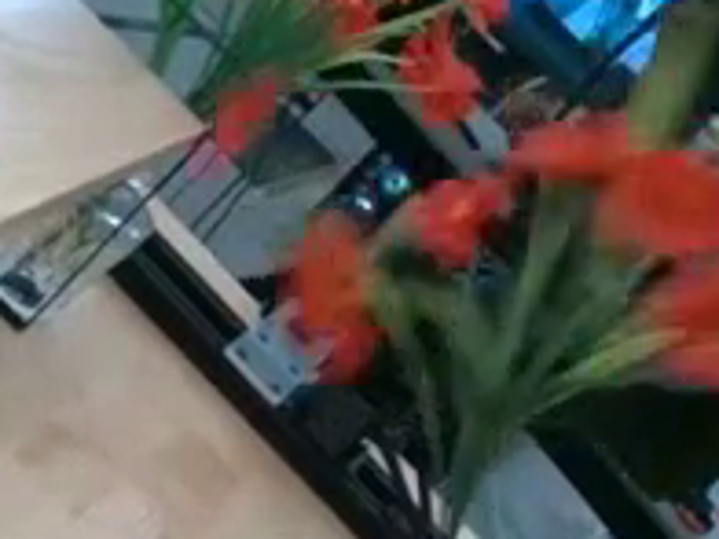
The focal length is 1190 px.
Work out how far the surface at x=306, y=38 is from the camera's viewpoint.
a) 627 millimetres b) 312 millimetres
Answer: a) 627 millimetres
how far between the surface at x=64, y=159 and the surface at x=544, y=5
a) 498 millimetres b) 2113 millimetres c) 1025 millimetres d) 242 millimetres
Answer: c) 1025 millimetres
So which is further, the surface at x=137, y=368 or the surface at x=97, y=504?
a) the surface at x=97, y=504 b) the surface at x=137, y=368
Answer: b) the surface at x=137, y=368
i need the depth for the surface at x=5, y=408
a) 548 millimetres b) 346 millimetres
Answer: a) 548 millimetres
From the camera, how far is the surface at x=544, y=5?
a) 2688 millimetres b) 685 millimetres c) 1357 millimetres
Answer: c) 1357 millimetres
Depth difference? the surface at x=141, y=71 vs. the surface at x=64, y=159.
a) 159 millimetres b) 305 millimetres
Answer: a) 159 millimetres
Checking: how far is the surface at x=137, y=368 from the surface at x=97, y=504?
a) 44 millimetres b) 24 millimetres c) 146 millimetres d) 80 millimetres
Answer: c) 146 millimetres
